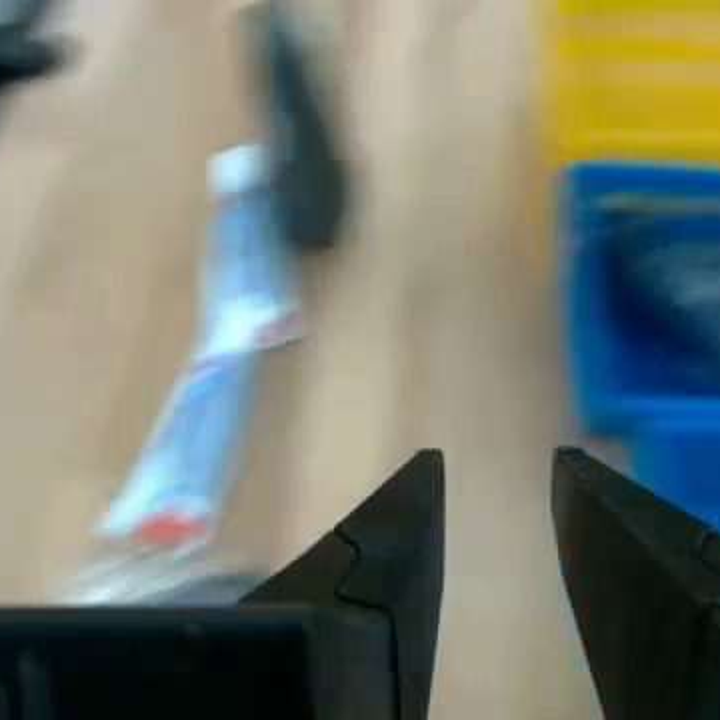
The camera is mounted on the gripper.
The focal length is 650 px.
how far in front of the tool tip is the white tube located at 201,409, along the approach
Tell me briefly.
Approx. 13.6 centimetres.
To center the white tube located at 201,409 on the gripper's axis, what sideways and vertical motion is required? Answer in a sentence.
You'd move 10.2 centimetres left and 5.0 centimetres down.
